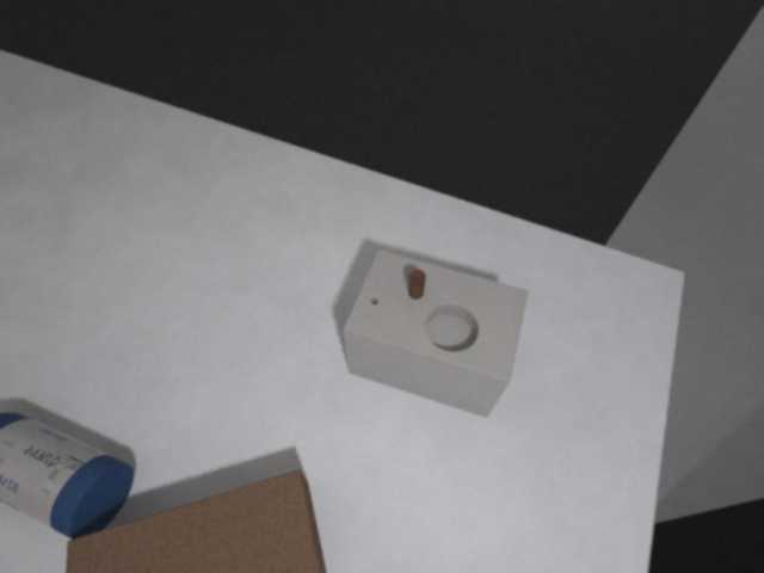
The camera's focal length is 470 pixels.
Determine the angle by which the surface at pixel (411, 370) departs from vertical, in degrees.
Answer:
0
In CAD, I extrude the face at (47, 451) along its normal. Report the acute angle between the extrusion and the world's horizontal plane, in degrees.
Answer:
61
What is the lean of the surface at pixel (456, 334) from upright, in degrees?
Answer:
90
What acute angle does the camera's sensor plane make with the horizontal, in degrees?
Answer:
33
